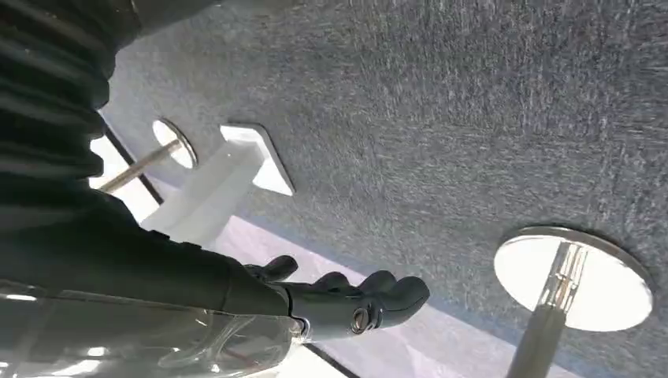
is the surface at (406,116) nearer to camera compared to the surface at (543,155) no
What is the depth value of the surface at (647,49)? roughly 0.464 m
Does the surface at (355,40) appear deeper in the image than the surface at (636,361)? no
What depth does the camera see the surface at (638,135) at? roughly 0.535 m
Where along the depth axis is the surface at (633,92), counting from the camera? roughly 0.504 m
